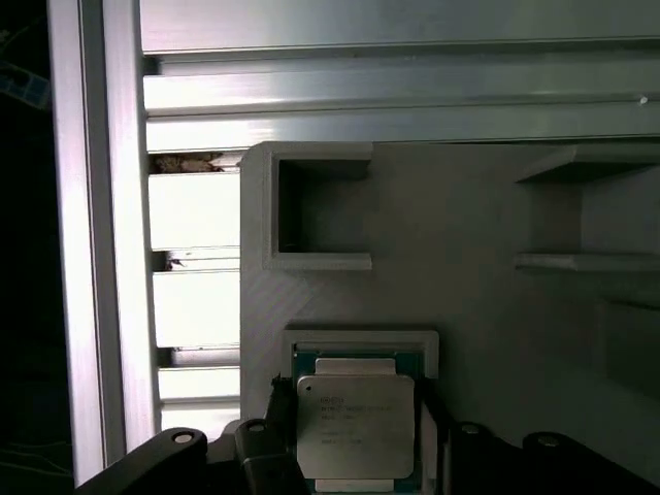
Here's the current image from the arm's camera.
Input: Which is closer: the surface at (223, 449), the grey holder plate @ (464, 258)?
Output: the surface at (223, 449)
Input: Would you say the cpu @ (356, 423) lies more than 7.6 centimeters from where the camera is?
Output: yes
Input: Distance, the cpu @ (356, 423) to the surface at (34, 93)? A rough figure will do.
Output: ~116 centimeters
